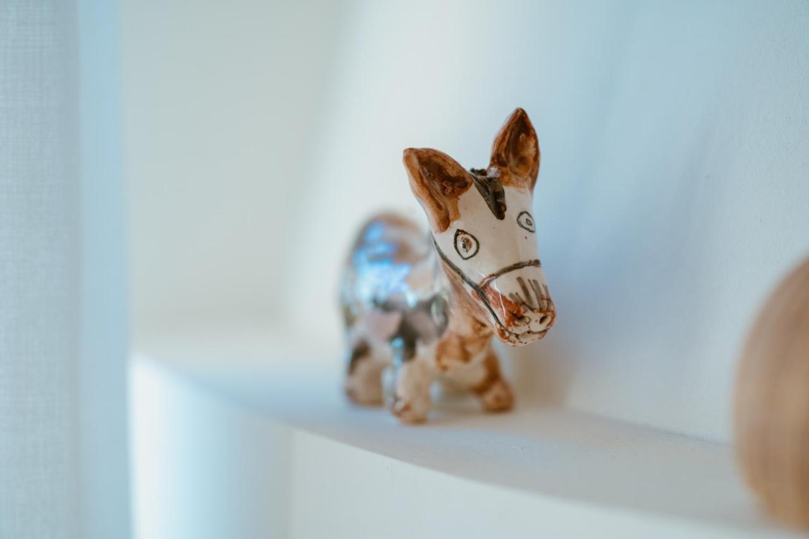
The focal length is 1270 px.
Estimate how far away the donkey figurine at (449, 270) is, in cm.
33.7
